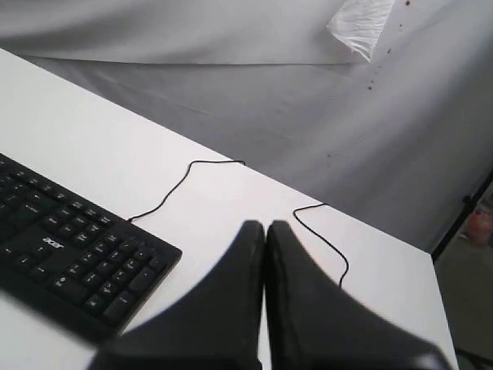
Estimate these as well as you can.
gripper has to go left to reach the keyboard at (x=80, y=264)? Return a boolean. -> True
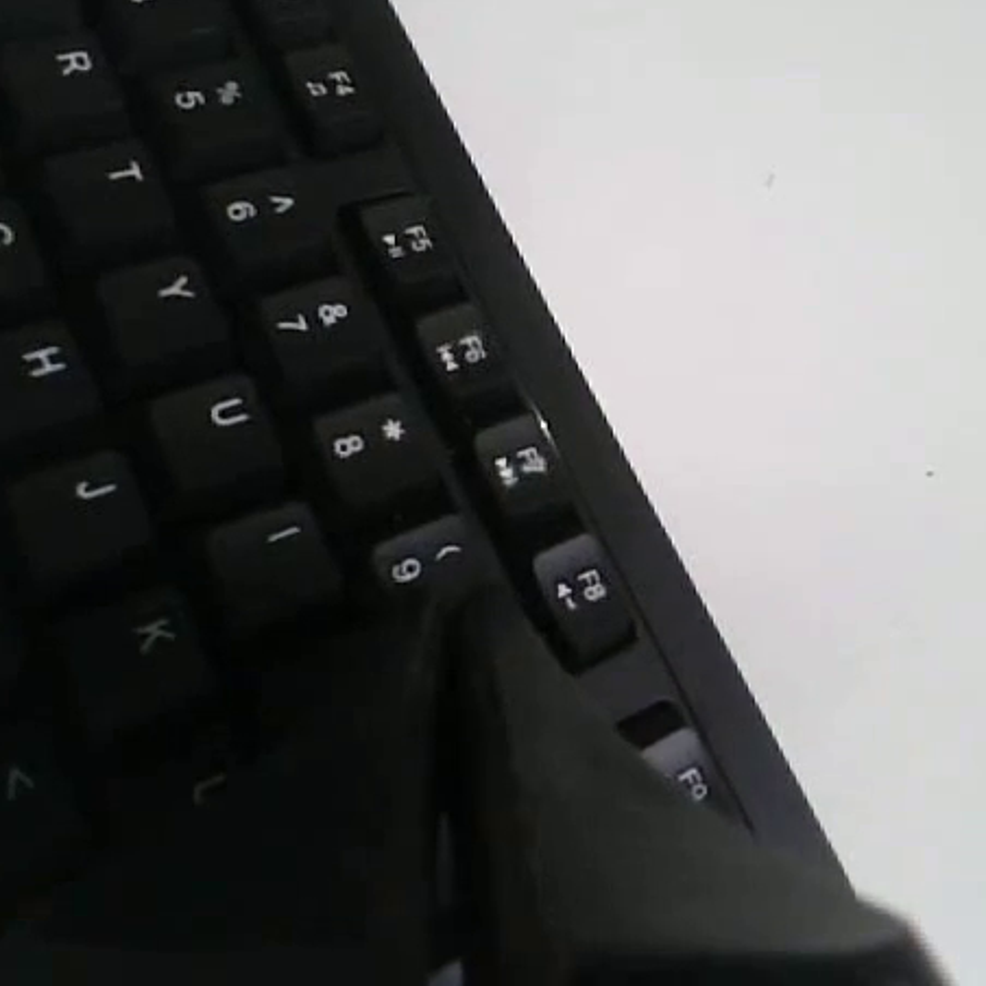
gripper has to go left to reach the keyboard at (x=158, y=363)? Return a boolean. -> True
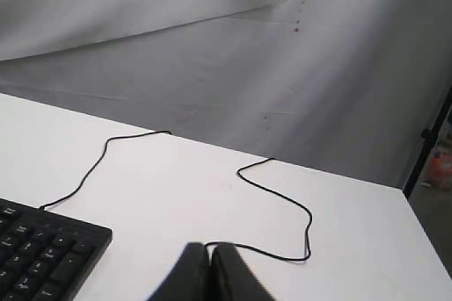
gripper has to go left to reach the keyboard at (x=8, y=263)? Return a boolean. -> True
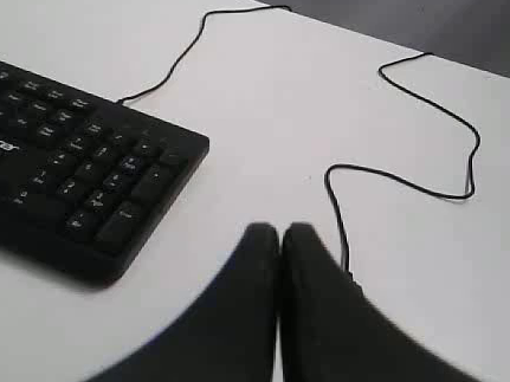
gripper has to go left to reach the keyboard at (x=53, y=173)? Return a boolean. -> True
